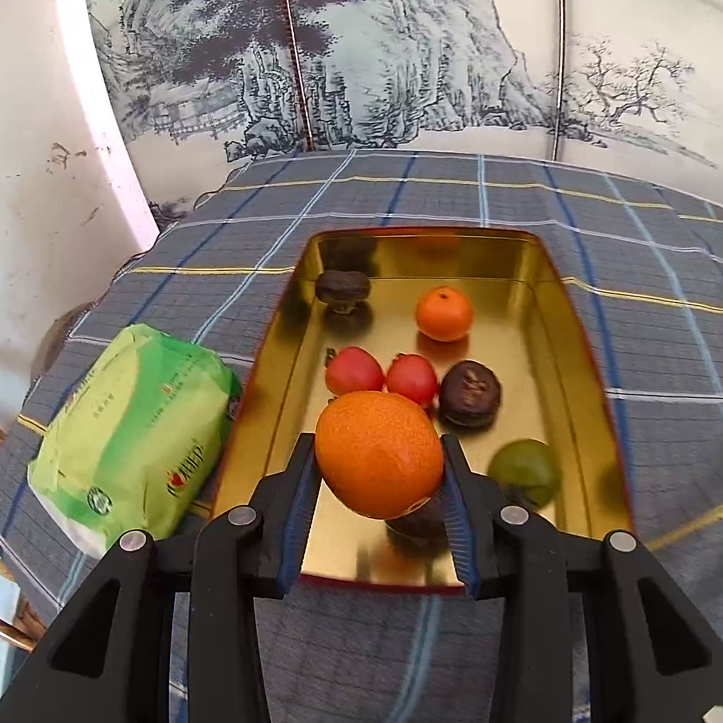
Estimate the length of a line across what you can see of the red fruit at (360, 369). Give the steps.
Physical size ~ 3.2 cm
Opposite edges: (325, 372), (381, 368)
Size in pixels = sqrt((381 - 325)**2 + (372 - 368)**2) = 56 px
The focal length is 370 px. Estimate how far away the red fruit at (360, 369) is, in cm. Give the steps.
Depth = focal length * physical size / size in pixels = 370 * 3.2 / 56 = 21.1 cm
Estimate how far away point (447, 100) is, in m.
0.58
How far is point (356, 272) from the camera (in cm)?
26.8
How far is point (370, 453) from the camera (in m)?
0.10
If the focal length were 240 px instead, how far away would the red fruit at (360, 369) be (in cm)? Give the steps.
Depth = focal length * physical size / size in pixels = 240 * 3.2 / 56 = 13.7 cm
